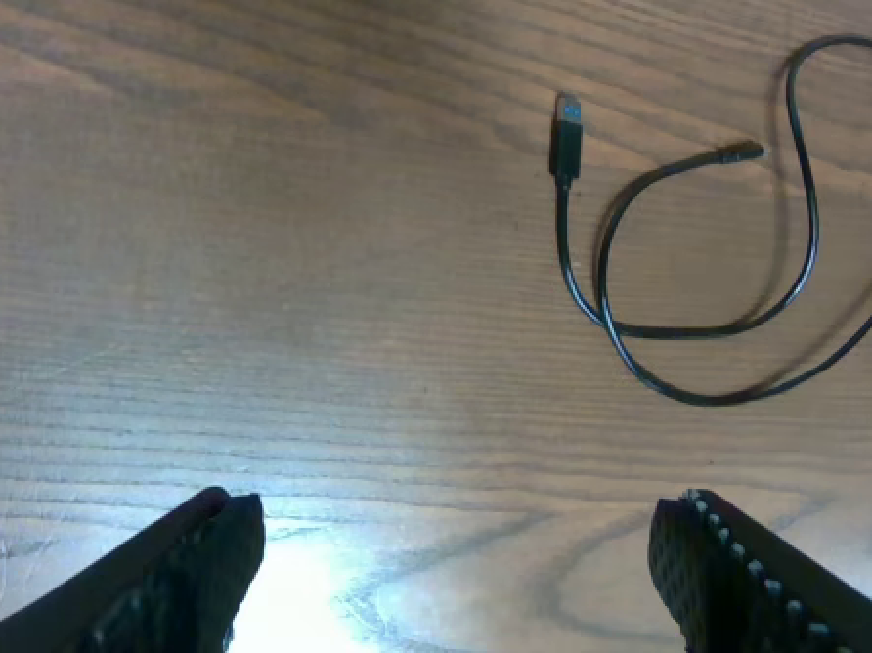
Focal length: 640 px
If the gripper moves 13 centimetres in the direction it points, is it still short of the small plug at x=566, y=124, or not? Reply YES or NO.
YES
Give the horizontal offset in the image from the fingertips to the small plug at x=566, y=124.
5.3 centimetres to the right
How far is the small plug at x=566, y=124 displaced vertically from the end effector's aim, in the end effector frame?
1.2 centimetres up
